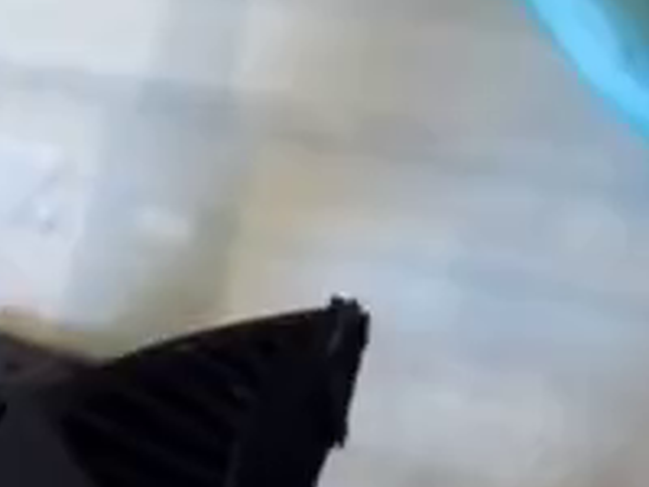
hey which is further back, point [40, 105] or point [264, 254]
Point [40, 105].
Need to know how much deeper point [257, 11] is than point [520, 433]. Measure in metres. Roughly is fine.
Approx. 0.11 meters.
What's the camera depth reading for point [244, 121], in metres? Roughly is fine.
Approx. 0.62 meters.
